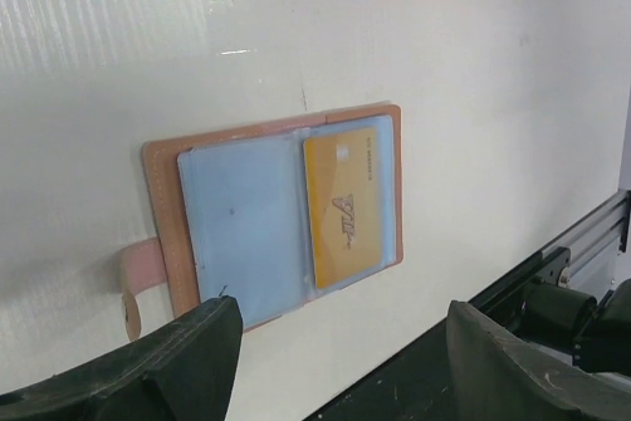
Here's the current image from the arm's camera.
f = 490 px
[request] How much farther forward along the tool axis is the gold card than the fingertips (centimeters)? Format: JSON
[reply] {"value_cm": 12.2}
